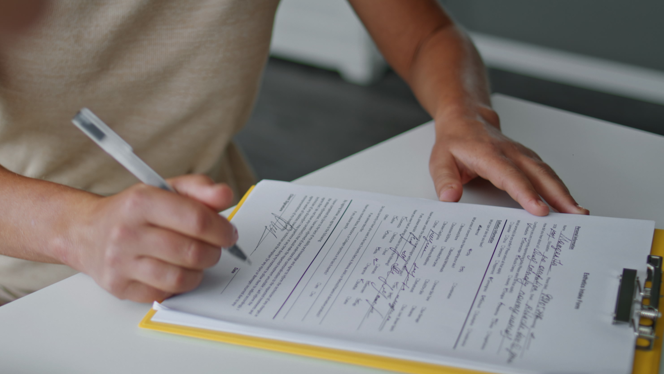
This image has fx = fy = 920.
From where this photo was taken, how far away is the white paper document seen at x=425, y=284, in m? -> ~0.555 m
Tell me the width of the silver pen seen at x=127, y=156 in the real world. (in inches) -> ~0.4 in
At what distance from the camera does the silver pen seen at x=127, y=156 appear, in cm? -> ~54.3 cm
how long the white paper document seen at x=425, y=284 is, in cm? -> ~27.8 cm
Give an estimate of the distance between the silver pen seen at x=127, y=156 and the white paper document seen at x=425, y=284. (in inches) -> ~7.6 in
